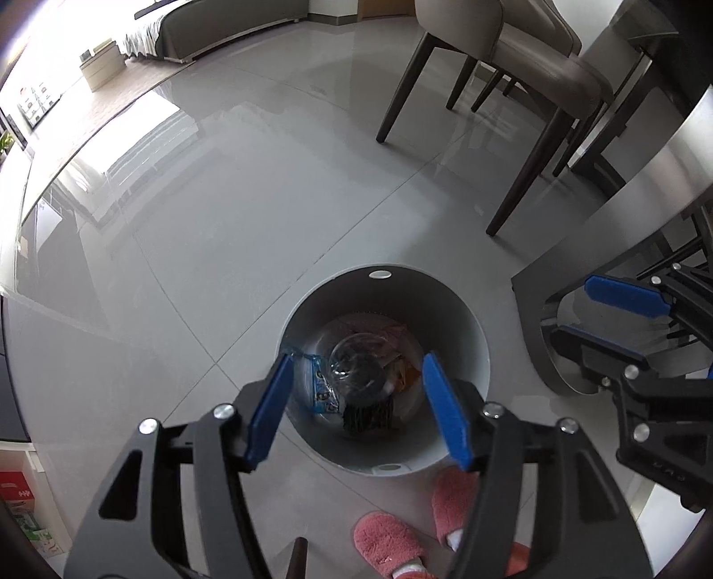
Work out whether the grey bin at (459, 312) or the blue packet at (319, 379) is the more distant one.
Answer:
the blue packet
Which sits closer to the camera, pixel (443, 138) or pixel (399, 205), in this frame?
Answer:
pixel (399, 205)
Tell me which of pixel (379, 411) and pixel (224, 207) sits nearer to the lens.
Answer:
pixel (379, 411)
Which is the more faraway one, pixel (501, 214) or pixel (313, 358)?
Answer:
pixel (501, 214)
Is the separation between pixel (140, 338) and the camera under 97 cm? Write 1 for yes and 0 for no.
Answer:
1
